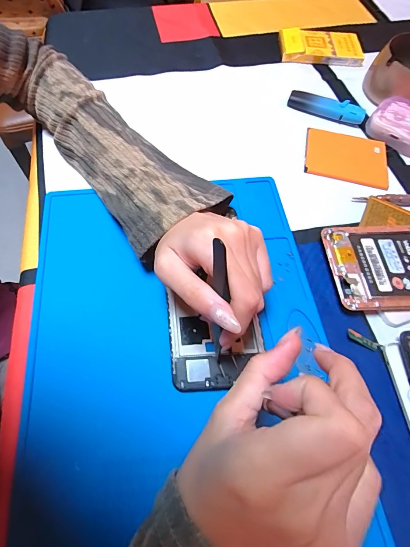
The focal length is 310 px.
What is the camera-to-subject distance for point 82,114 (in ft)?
0.832

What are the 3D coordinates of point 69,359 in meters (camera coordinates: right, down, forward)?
(-0.108, 0.063, 0.242)

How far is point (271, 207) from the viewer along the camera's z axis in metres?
0.313

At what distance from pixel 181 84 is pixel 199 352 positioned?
34.3 centimetres

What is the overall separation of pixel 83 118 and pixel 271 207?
198 millimetres

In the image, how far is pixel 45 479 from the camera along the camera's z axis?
21.4 centimetres

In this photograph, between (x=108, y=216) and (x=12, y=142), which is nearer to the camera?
(x=108, y=216)

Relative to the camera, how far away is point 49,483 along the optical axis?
214 mm

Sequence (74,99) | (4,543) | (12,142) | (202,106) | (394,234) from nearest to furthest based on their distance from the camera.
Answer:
(4,543) → (74,99) → (394,234) → (202,106) → (12,142)

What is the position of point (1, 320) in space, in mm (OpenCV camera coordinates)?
(-260, 55, 373)

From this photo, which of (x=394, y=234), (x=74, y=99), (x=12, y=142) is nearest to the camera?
(x=74, y=99)

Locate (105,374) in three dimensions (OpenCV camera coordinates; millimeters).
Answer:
(-79, 72, 245)

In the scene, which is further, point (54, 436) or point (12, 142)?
point (12, 142)

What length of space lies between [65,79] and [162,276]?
22.4cm

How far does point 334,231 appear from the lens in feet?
0.963

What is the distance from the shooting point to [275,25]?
1.397 feet

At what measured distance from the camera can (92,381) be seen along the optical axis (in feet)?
0.792

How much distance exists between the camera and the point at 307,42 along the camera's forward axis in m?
0.390

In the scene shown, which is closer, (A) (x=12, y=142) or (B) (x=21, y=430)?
(B) (x=21, y=430)

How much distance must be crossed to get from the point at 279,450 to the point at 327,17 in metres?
0.589

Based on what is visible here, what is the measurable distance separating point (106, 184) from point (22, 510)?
239 millimetres

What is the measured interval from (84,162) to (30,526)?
0.887 feet

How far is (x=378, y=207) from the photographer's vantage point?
0.316 m
